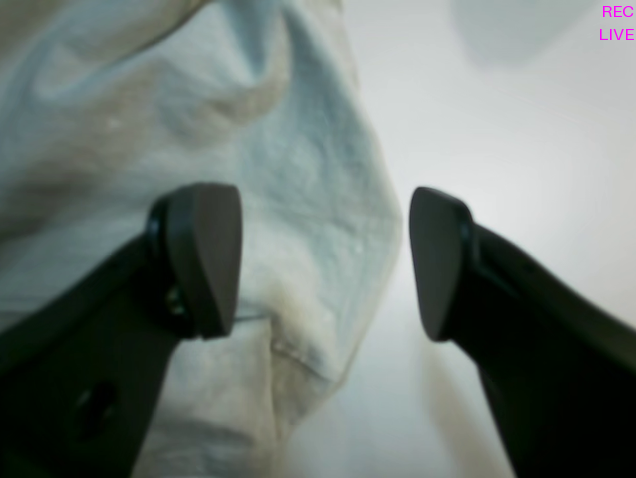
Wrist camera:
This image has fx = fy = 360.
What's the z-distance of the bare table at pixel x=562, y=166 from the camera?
22.3 centimeters

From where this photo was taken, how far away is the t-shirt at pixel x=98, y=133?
14.8 centimeters

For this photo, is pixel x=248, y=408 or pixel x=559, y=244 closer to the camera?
pixel x=248, y=408

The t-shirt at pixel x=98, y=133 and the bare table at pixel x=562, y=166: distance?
25.4 centimeters

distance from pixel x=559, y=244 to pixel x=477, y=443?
13.6 centimeters

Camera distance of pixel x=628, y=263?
24.9 centimeters

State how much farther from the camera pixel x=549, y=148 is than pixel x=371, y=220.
3.3 centimeters

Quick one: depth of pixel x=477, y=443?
22.2 centimeters

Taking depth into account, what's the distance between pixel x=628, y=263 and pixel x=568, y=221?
6.8 centimeters

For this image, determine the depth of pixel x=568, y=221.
22.9 centimeters

